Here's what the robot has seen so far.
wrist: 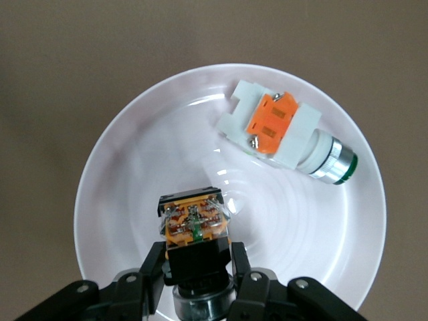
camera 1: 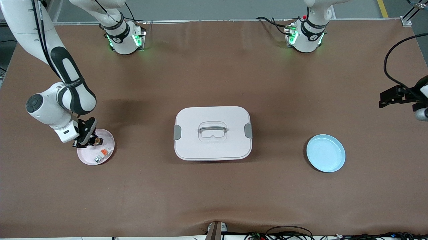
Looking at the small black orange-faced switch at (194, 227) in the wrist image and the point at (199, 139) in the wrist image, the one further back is the point at (199, 139) in the wrist image.
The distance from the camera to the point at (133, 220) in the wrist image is 15.8 centimetres.
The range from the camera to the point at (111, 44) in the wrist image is 16.1 centimetres.
